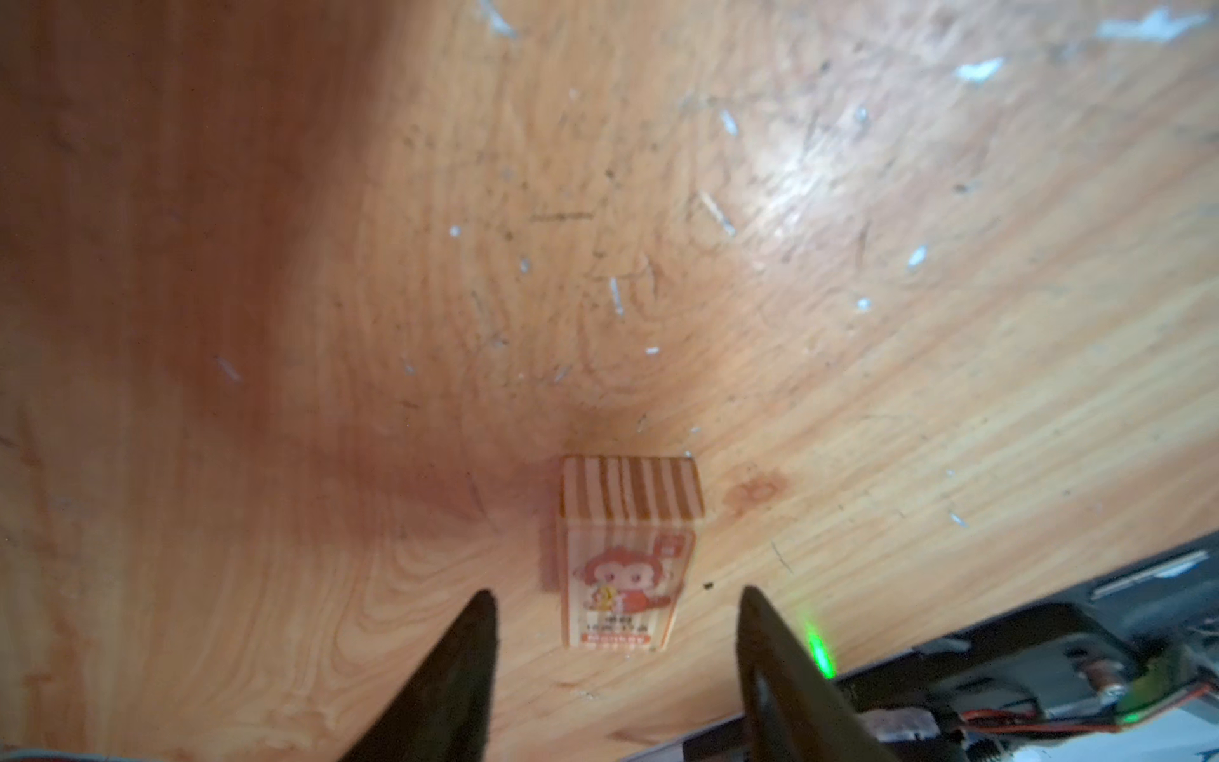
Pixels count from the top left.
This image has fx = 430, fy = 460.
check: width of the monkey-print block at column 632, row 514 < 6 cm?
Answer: Yes
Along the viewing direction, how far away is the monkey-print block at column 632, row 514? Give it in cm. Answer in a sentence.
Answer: As far as I can tell, the monkey-print block at column 632, row 514 is 8.1 cm from the camera.
